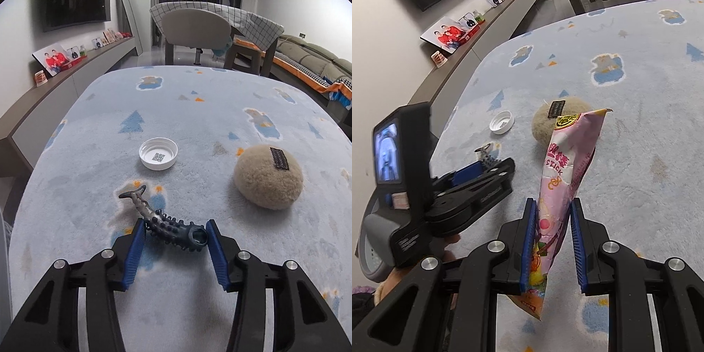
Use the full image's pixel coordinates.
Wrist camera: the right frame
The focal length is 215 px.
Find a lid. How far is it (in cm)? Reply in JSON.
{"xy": [502, 122], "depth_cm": 33.0}
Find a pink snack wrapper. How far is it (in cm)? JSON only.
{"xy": [568, 159], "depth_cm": 12.1}
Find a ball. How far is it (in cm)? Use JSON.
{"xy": [547, 124], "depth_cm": 22.9}
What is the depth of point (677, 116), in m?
0.210
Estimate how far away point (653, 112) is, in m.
0.226
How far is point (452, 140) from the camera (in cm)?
37.0
